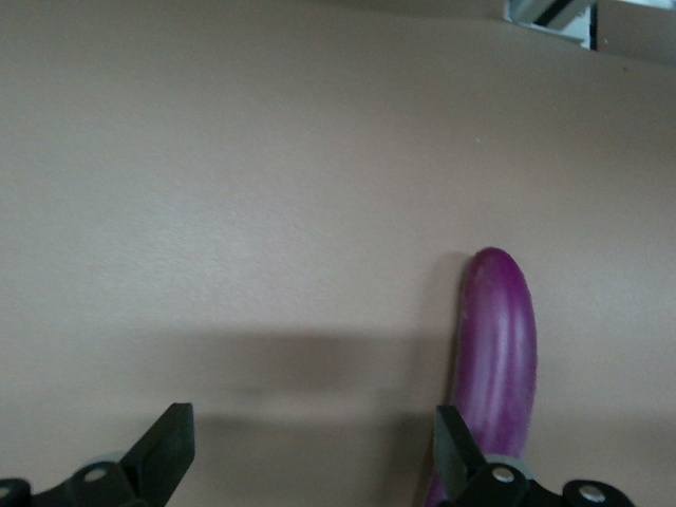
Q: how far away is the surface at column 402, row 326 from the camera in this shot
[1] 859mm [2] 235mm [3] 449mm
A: 2
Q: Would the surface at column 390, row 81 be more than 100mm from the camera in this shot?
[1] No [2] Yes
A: 2
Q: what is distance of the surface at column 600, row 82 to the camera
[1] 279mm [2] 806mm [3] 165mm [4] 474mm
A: 1
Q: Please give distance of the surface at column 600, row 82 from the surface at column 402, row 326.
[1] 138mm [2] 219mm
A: 2
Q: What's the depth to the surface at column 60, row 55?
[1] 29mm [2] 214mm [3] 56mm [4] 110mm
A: 2
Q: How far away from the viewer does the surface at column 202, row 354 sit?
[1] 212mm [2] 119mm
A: 1
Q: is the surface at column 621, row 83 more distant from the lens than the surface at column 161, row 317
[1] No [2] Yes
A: 2
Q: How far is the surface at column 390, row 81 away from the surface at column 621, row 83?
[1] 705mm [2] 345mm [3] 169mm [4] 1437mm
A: 3
